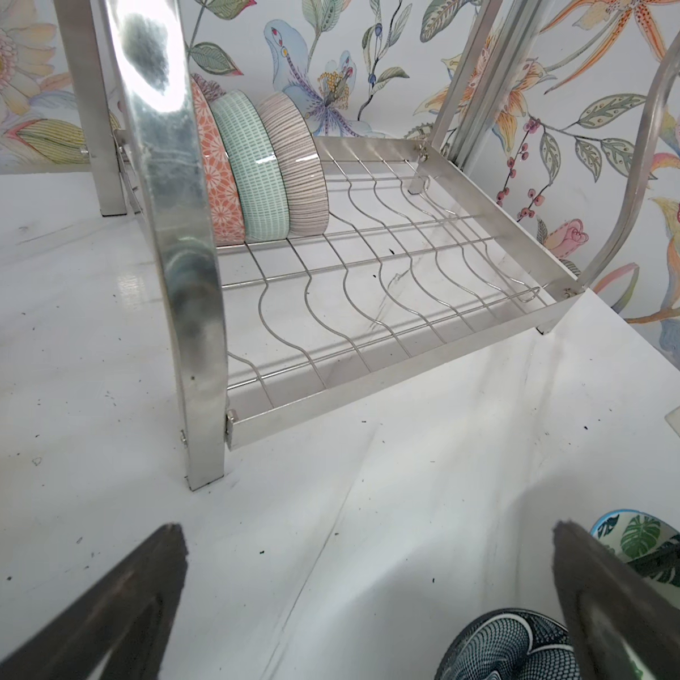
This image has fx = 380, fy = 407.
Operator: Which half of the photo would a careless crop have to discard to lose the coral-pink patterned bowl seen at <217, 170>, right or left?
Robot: left
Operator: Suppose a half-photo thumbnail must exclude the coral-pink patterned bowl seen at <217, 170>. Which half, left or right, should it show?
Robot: right
